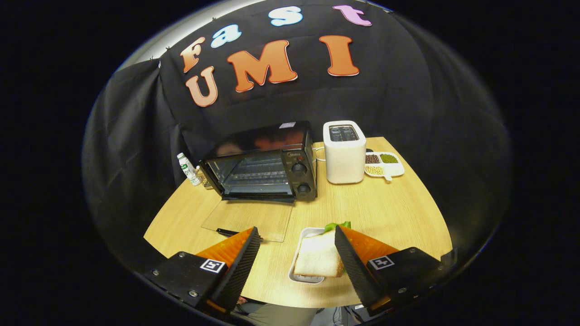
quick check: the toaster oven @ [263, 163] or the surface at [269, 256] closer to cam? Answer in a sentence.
Looking at the toaster oven @ [263, 163] and the surface at [269, 256], what sits nearer the lens is the surface at [269, 256].
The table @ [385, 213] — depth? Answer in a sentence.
In camera coordinates, the table @ [385, 213] has a depth of 0.322 metres.
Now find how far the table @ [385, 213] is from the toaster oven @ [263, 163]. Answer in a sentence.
The 3D distance between the toaster oven @ [263, 163] and the table @ [385, 213] comes to 0.462 metres.
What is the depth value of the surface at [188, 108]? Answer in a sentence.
The picture puts the surface at [188, 108] at a depth of 0.741 metres.
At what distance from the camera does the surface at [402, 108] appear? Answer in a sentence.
Measured from the camera, the surface at [402, 108] is 0.551 metres away.
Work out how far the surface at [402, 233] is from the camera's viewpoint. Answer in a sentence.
The surface at [402, 233] is at a depth of 0.254 metres.
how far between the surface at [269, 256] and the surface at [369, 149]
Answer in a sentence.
The surface at [369, 149] lies at a distance from the surface at [269, 256] of about 0.565 metres.
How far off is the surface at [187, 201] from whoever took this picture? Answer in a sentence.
The depth at the surface at [187, 201] is 0.531 metres.
